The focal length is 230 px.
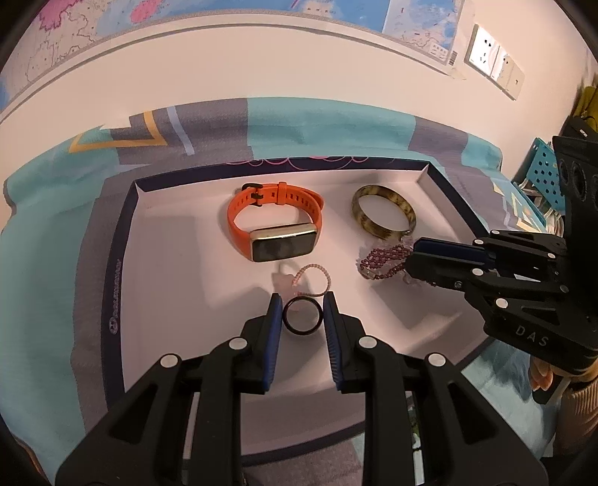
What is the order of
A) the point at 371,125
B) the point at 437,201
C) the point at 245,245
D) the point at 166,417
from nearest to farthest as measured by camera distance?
the point at 166,417 < the point at 245,245 < the point at 437,201 < the point at 371,125

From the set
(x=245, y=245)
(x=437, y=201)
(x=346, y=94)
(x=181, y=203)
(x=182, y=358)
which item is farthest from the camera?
(x=346, y=94)

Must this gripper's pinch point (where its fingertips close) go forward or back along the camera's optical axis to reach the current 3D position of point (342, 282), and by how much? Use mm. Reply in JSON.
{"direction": "forward", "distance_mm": 19}

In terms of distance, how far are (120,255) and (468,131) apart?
1.901 ft

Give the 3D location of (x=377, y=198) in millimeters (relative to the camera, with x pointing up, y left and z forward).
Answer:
(41, -73, 211)

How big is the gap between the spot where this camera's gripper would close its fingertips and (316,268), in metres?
0.030

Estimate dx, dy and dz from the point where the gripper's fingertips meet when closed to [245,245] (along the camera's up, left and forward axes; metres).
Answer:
(0.032, 0.034, 0.008)

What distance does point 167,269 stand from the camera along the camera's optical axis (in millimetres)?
134

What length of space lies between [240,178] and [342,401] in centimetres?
17.2

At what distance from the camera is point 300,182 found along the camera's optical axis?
194mm

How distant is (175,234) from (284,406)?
13.6cm

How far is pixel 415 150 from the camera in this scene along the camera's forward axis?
0.331 metres

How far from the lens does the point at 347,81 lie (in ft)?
0.795

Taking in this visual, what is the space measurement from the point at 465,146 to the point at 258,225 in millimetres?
456

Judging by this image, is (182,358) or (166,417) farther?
(182,358)

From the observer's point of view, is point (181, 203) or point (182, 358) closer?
point (182, 358)

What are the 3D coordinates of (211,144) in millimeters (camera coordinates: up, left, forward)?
(115, 106, 241)

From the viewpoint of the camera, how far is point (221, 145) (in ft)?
0.806

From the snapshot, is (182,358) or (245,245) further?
(245,245)

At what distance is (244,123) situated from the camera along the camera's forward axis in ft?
0.770

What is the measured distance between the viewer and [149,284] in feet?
0.410

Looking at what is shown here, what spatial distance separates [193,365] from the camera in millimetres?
69

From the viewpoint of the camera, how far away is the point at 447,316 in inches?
5.66

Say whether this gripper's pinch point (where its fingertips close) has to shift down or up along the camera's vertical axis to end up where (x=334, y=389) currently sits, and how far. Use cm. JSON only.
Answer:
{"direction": "down", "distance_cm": 4.8}

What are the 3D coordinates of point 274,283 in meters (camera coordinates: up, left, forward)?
(-0.026, 0.017, 0.142)

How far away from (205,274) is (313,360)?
0.084 m

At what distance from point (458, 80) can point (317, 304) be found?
0.427 m
